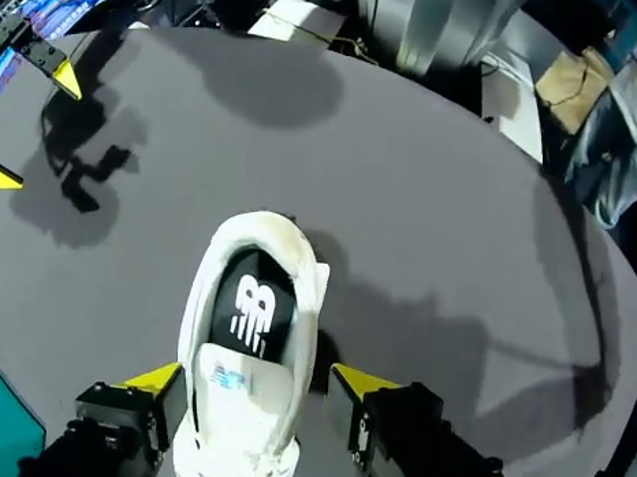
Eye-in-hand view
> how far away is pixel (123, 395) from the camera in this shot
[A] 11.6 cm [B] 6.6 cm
B
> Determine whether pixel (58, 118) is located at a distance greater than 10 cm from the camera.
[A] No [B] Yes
B
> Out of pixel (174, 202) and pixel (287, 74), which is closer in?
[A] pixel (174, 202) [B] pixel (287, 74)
A
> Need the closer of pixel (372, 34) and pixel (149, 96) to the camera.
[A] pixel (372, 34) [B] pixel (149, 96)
B
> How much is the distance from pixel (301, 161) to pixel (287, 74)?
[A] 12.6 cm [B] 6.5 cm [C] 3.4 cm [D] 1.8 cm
A
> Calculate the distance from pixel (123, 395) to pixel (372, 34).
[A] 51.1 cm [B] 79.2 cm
B
